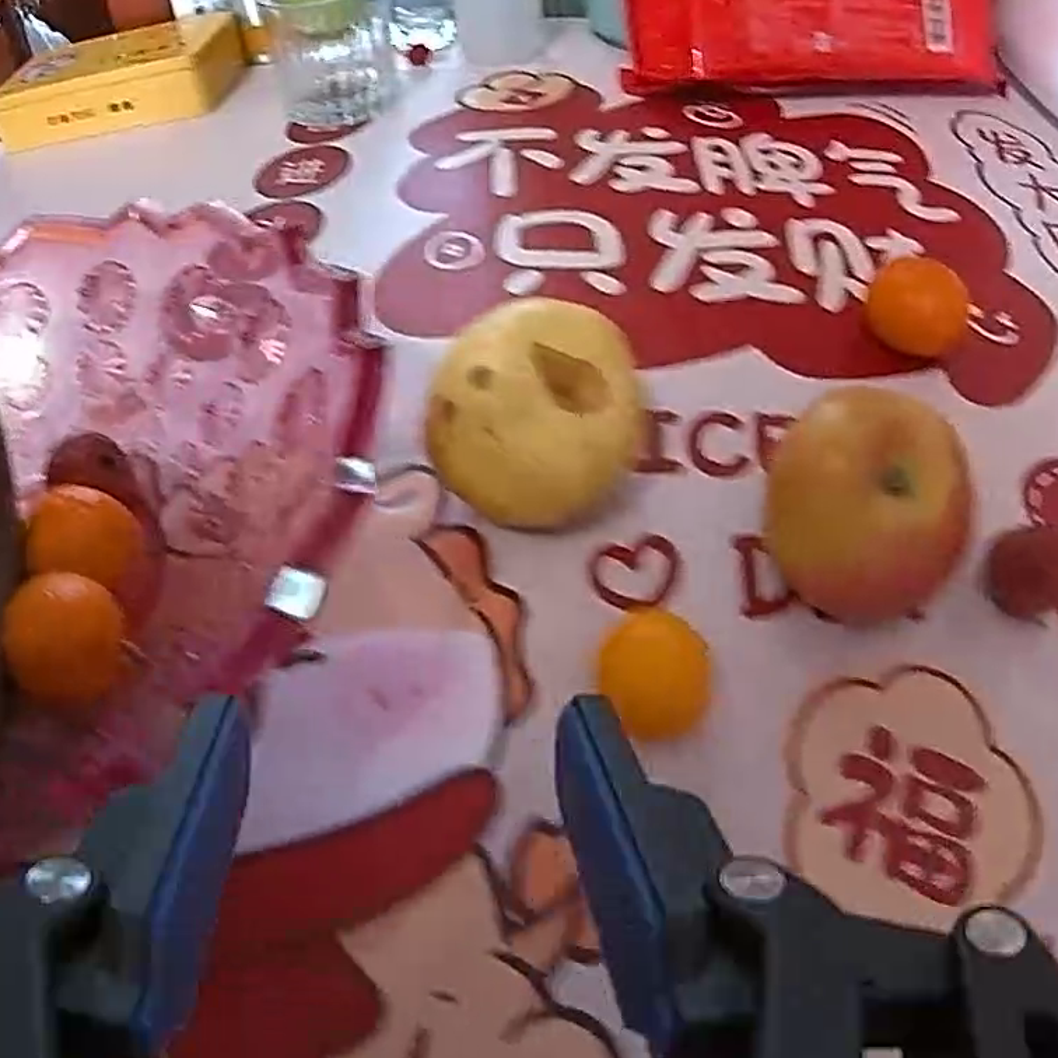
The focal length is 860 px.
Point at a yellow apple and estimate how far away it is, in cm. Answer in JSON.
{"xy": [533, 392], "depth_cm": 23.9}
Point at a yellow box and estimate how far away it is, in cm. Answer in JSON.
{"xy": [168, 69], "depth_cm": 52.3}
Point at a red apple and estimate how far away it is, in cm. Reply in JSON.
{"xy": [868, 505], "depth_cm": 20.4}
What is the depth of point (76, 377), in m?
0.325
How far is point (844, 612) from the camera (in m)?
0.219
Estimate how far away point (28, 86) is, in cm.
54.6
